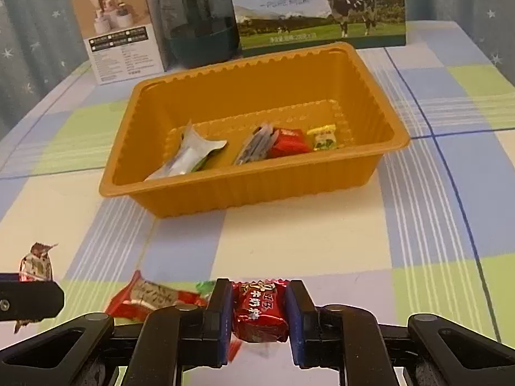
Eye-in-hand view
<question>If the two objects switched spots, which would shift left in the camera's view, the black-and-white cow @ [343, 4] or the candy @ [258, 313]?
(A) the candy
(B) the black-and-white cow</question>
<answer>B</answer>
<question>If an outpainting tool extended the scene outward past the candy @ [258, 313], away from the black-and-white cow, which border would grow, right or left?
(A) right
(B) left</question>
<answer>B</answer>
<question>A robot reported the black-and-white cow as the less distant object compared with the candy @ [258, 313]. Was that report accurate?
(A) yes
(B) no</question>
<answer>B</answer>
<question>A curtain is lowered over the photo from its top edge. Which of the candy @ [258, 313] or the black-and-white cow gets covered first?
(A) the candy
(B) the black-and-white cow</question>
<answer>B</answer>
